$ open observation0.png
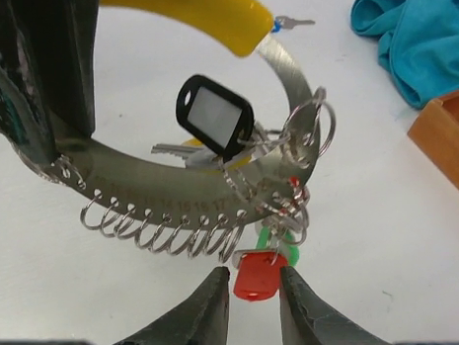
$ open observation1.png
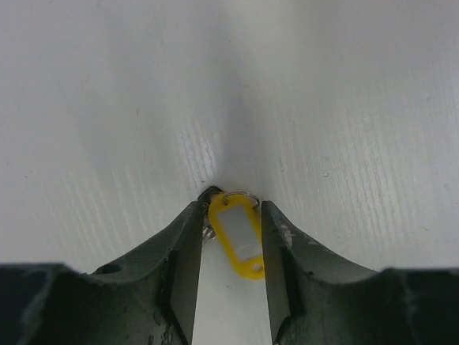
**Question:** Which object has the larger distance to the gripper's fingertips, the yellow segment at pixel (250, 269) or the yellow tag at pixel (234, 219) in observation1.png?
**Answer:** yellow segment

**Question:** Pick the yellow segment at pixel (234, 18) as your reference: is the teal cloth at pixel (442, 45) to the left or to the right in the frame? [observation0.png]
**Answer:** right

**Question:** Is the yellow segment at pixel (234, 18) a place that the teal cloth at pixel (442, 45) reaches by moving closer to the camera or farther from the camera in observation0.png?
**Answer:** closer

